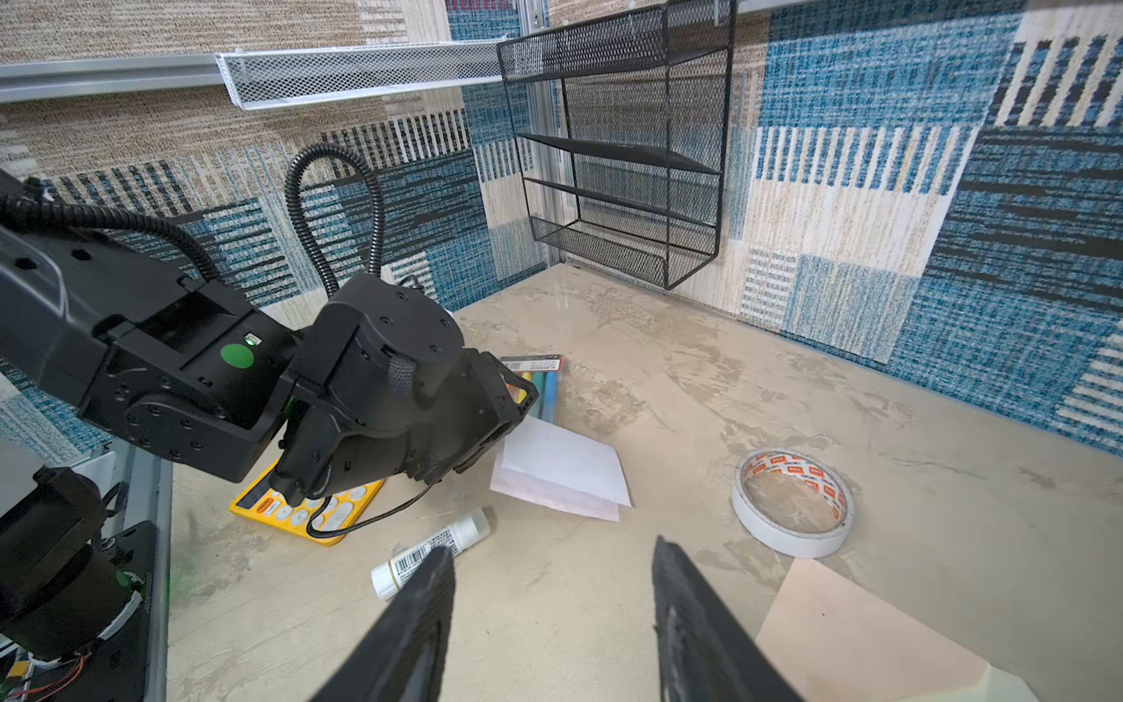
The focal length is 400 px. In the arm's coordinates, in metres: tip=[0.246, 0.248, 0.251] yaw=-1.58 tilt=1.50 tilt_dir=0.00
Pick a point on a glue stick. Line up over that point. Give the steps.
Glue stick: at (469, 530)
Spot straight below the gripper: below the image
Gap right in the image ≈ -0.097 m
Gap up in the image ≈ 0.171 m
Image right, in the arm's axes = (cos(yaw), sin(yaw)) = (cos(-1.58), sin(-1.58)) = (-0.009, -1.000)
Image up, in the arm's axes = (-sin(yaw), cos(yaw)) = (1.000, -0.009)
Move = gap right × image right + gap up × image up = -0.097 × (-0.009, -1.000) + 0.171 × (1.000, -0.009) = (0.172, 0.095) m
Goal = tip + move = (0.246, 0.248) + (0.172, 0.095) = (0.418, 0.343) m
Length of the move = √(0.172² + 0.095²) = 0.196 m
Lined up before the move (within 0.02 m)? 0.196 ≥ 0.02, so no
